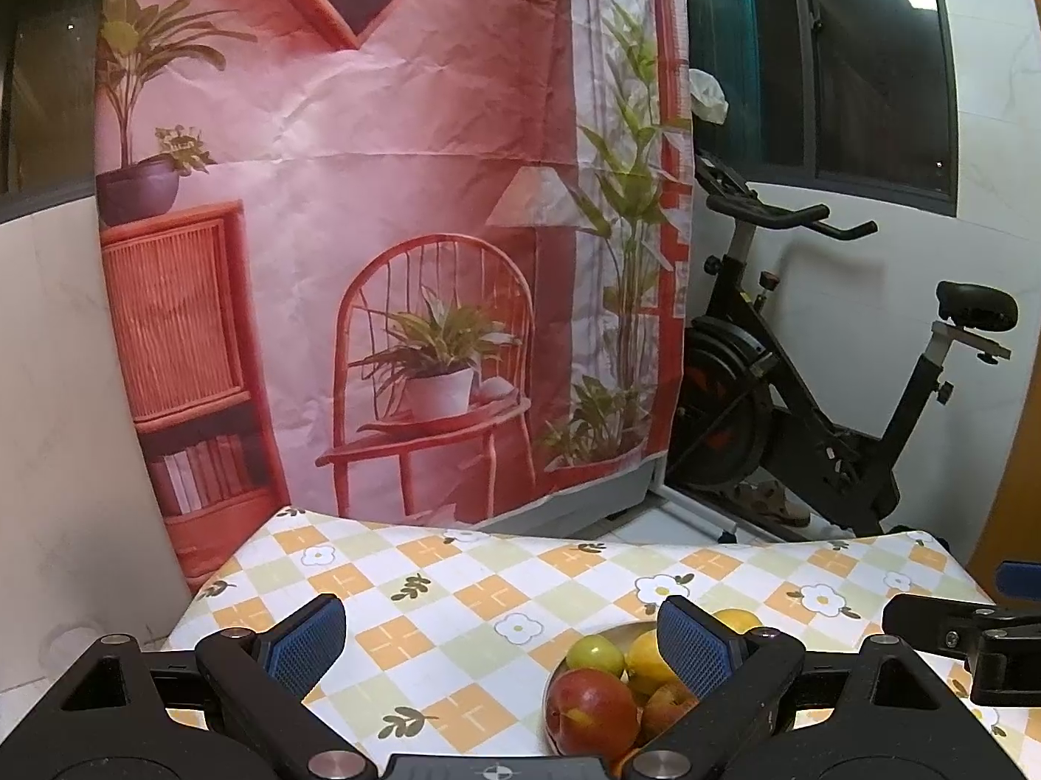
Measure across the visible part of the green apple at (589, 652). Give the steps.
Physical size ≈ 4.4 cm
Endpoints: (569, 649), (624, 659)
Apparent size = √((624 − 569)² + (659 − 649)²) = 56 px
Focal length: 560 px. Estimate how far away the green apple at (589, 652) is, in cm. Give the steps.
Distance from the camera = focal length × physical size / apparent size = 560 × 4.4 / 56 = 44.0 cm
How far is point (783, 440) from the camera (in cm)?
133.3
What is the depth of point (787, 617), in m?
0.494
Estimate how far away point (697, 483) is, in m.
1.565
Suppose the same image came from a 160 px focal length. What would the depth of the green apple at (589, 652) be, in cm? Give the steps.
Distance from the camera = focal length × physical size / apparent size = 160 × 4.4 / 56 = 12.6 cm
